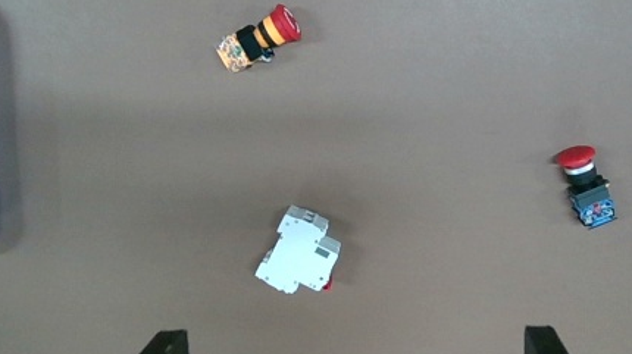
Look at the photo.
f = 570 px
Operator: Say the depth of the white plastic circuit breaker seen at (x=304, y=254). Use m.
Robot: 0.567
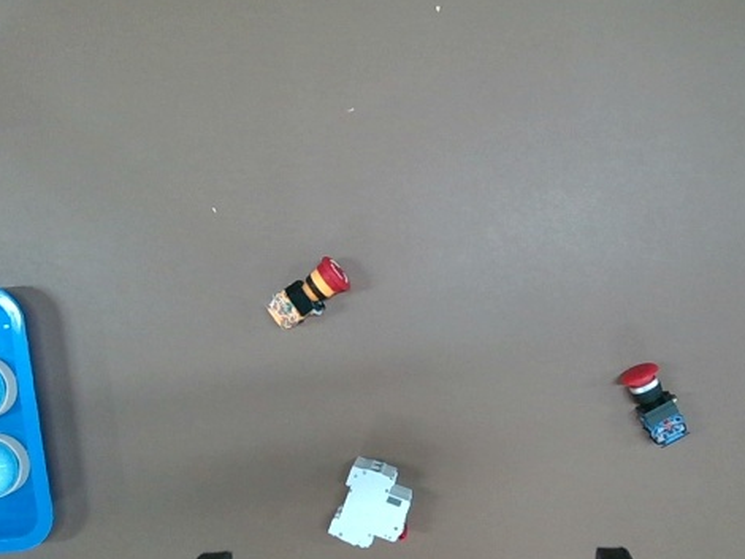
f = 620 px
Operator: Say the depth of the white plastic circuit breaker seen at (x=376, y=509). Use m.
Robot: 0.598
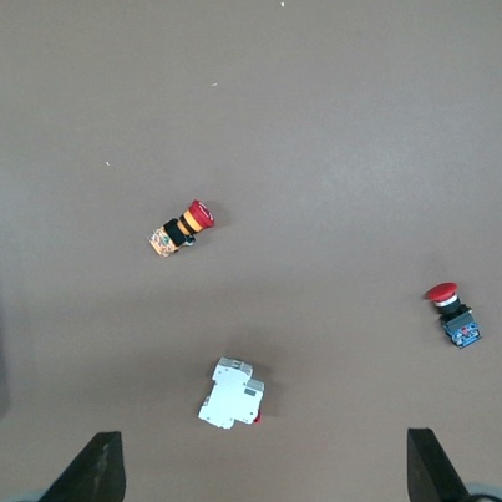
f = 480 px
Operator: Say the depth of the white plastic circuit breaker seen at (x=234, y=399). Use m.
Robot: 0.598
